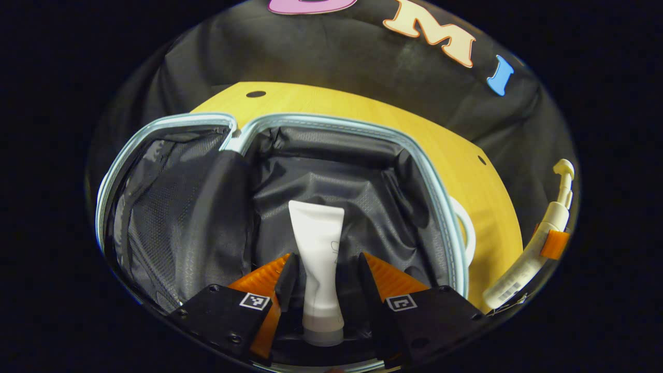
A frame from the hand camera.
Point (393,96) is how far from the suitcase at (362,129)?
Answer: 42.6 centimeters.
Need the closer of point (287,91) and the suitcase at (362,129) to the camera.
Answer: The suitcase at (362,129).
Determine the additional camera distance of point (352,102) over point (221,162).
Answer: 30.1 centimeters.
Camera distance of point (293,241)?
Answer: 16.6 centimeters.
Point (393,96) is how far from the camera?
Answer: 46.4 centimeters.
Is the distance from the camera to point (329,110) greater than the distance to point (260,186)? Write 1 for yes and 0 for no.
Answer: 1
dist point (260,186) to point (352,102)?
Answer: 39.8 centimeters.
